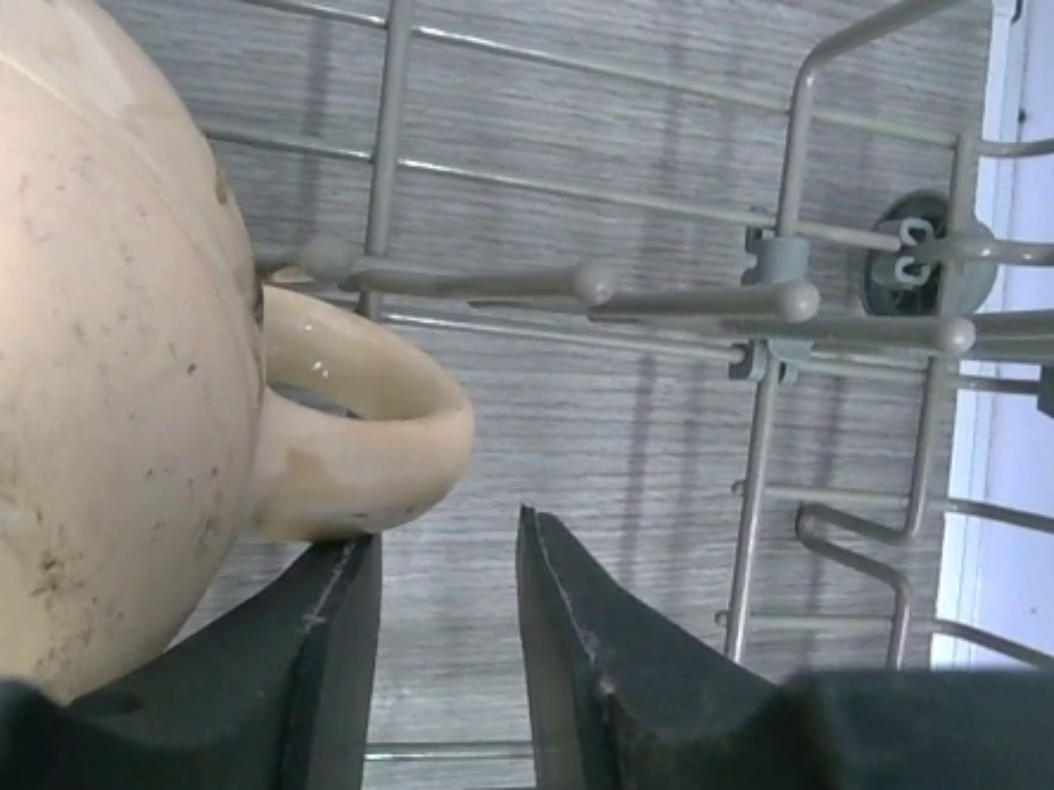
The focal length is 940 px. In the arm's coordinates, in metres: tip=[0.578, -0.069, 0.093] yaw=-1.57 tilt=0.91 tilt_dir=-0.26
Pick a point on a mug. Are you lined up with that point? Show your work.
Mug: at (5, 432)
Spot straight below the gripper: (353, 492)
Gap right in the image ≈ -0.057 m
Gap up in the image ≈ 0.017 m
Image right, in the arm's axes = (cos(yaw), sin(yaw)) = (cos(-1.57), sin(-1.57)) = (0.001, -1.000)
Image up, in the arm's axes = (-sin(yaw), cos(yaw)) = (1.000, 0.001)
Move = gap right × image right + gap up × image up = -0.057 × (0.001, -1.000) + 0.017 × (1.000, 0.001) = (0.017, 0.057) m
New position = tip + move = (0.578, -0.069) + (0.017, 0.057) = (0.595, -0.012) m
Length of the move = √(0.017² + 0.057²) = 0.059 m
Lined up (within 0.02 m)? 0.059 ≥ 0.02, so no
